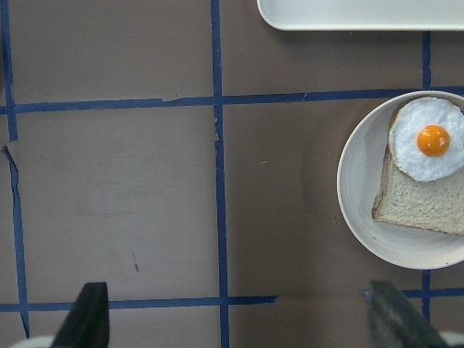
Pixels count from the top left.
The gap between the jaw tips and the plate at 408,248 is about 406 millimeters.
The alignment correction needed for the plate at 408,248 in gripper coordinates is 226 millimeters to the right and 103 millimeters down.
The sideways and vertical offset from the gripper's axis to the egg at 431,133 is 236 millimeters to the right and 33 millimeters up.
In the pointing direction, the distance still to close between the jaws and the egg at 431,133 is 303 millimeters.
